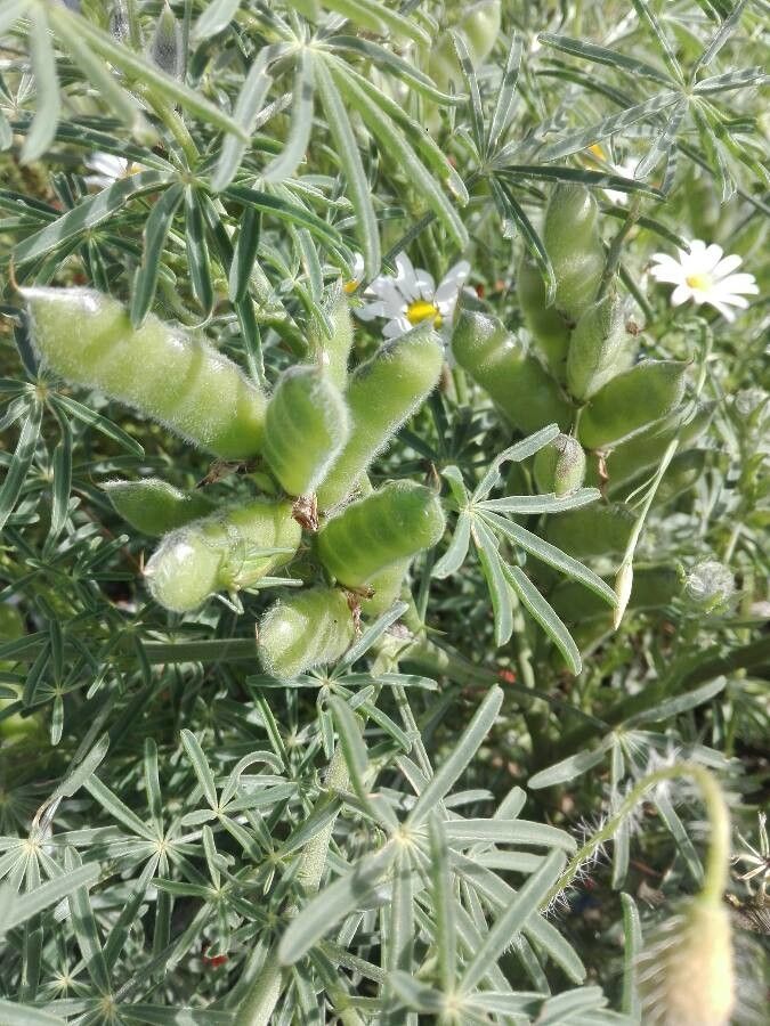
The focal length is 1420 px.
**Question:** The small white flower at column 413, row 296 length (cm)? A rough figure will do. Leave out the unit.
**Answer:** 3

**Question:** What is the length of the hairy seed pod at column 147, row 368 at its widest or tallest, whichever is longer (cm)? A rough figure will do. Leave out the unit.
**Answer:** 5

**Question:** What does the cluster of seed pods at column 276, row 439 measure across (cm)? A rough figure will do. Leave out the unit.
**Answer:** 8

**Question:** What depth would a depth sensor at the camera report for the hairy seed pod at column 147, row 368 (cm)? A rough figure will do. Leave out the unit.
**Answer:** 25

